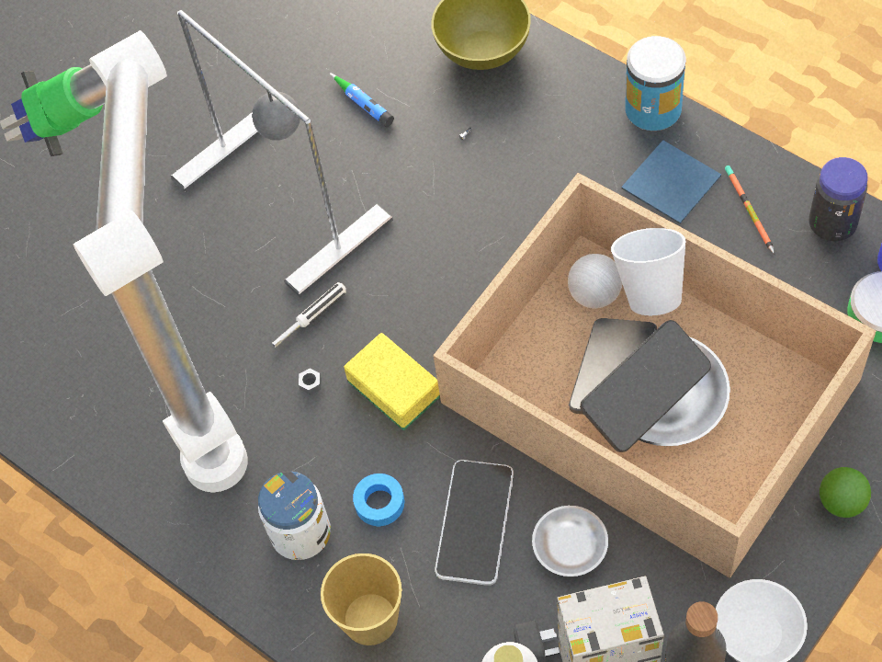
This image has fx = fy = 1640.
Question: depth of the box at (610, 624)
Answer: approximately 165 centimeters

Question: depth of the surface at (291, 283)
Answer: approximately 206 centimeters

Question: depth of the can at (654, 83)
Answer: approximately 205 centimeters

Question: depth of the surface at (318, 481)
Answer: approximately 193 centimeters

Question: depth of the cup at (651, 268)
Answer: approximately 187 centimeters

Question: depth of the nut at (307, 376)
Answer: approximately 200 centimeters

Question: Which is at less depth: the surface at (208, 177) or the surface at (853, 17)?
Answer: the surface at (208, 177)

